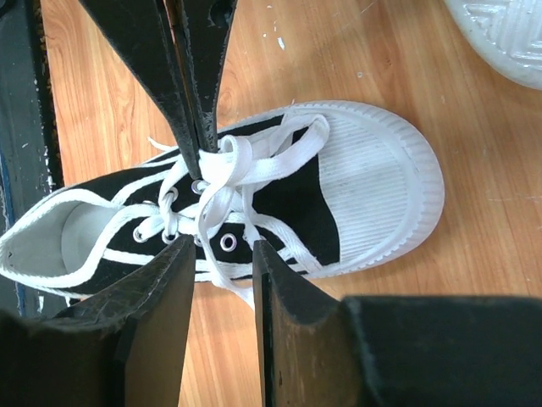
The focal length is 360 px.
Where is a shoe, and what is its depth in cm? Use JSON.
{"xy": [321, 182], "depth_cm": 17.0}
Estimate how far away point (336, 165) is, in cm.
16.7
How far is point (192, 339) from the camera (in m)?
0.248
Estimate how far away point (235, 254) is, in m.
0.177
